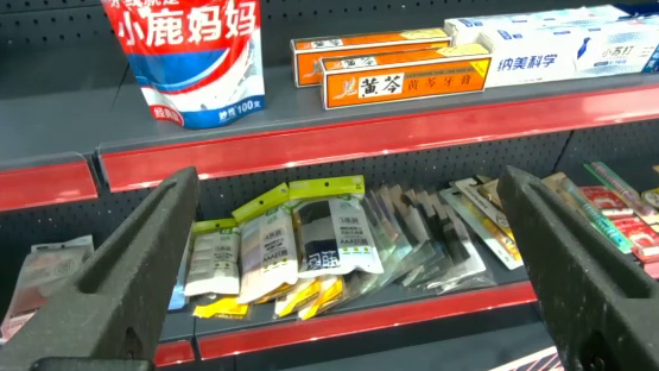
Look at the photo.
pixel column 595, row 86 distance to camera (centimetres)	48
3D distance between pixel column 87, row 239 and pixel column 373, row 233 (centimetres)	59
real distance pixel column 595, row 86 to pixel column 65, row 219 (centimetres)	93
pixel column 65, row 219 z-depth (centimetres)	79
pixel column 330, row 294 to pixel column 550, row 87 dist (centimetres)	44
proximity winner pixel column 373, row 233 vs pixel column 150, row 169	pixel column 150, row 169
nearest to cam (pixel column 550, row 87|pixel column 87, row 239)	pixel column 550, row 87
